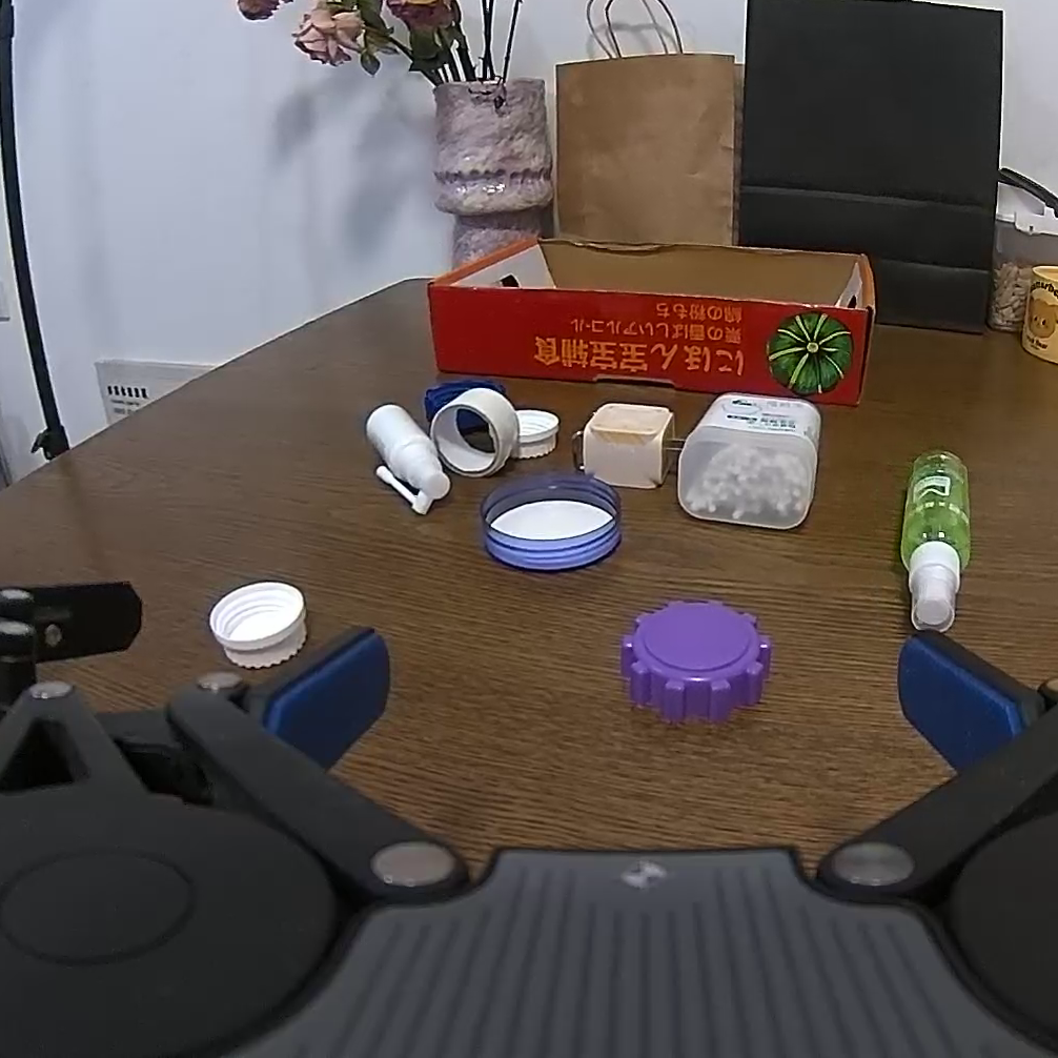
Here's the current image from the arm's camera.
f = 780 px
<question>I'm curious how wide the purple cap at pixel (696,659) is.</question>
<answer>2.1 in</answer>
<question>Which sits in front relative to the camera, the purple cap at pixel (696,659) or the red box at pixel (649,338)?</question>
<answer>The purple cap</answer>
